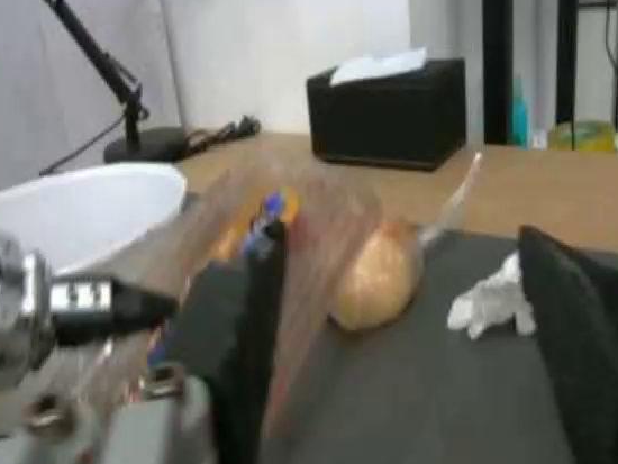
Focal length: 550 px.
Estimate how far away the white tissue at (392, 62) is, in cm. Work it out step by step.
Real span: about 13.7 cm
Endpoints: (334, 73), (426, 57)
Span in pixels = sqrt((426 - 334)^2 + (73 - 57)^2) = 93 px
Distance from the camera = focal length * real span / span in pixels = 550 * 13.7 / 93 = 81.0 cm
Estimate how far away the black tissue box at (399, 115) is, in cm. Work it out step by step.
Real span: about 23.3 cm
Endpoints: (310, 119), (465, 113)
Span in pixels = sqrt((465 - 310)^2 + (119 - 113)^2) = 155 px
Distance from the camera = focal length * real span / span in pixels = 550 * 23.3 / 155 = 82.7 cm
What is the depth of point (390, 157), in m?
0.792
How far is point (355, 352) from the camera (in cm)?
42.3
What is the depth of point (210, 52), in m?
1.060
